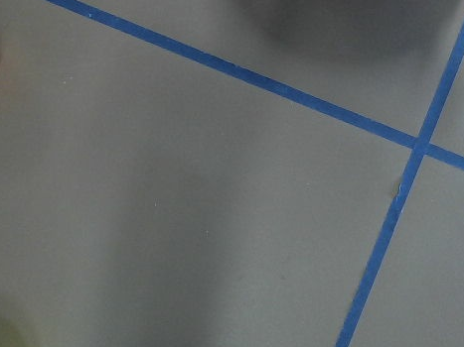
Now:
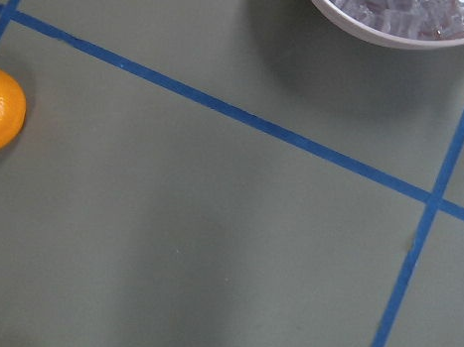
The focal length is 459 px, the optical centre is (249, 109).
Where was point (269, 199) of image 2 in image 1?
[250, 150]
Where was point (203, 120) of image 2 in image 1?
[178, 70]
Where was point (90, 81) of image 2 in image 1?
[58, 32]
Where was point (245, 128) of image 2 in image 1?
[223, 77]
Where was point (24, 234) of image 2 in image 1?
out of view
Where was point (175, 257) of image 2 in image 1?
[154, 211]
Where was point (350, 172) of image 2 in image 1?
[333, 119]
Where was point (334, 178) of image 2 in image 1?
[317, 126]
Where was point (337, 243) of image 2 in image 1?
[321, 192]
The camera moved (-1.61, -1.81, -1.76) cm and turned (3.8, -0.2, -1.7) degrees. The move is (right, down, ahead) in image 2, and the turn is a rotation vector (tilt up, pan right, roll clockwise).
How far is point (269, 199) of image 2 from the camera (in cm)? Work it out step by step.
Match in image 1: (250, 150)
Lens distortion: small
With the camera's turn undone = (250, 150) rotated by (-3.8, 0.2, 1.7) degrees = (250, 181)
Shift in x = 250 - 269 = -19 px
Pixels from centre = 250 - 249 = 1 px
Depth = (focal length · move right - pixels from centre · move ahead) / shift = (459 · (-1.61) - 1 · (-1.76)) / (-19) = (-738.99 - (-1.76)) / (-19) = -737.23 / (-19) = 38.8 cm
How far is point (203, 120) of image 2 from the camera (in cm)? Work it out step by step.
Match in image 1: (178, 70)
Lens distortion: small
With the camera's turn undone = (178, 70) rotated by (-3.8, 0.2, 1.7) degrees = (181, 98)
Shift in x = 181 - 203 = -22 px
Pixels from centre = 181 - 249 = -68 px
Depth = (focal length · move right - pixels from centre · move ahead) / shift = (459 · (-1.61) - (-68) · (-1.76)) / (-22) = (-738.99 - 119.68) / (-22) = -858.67 / (-22) = 39.0 cm
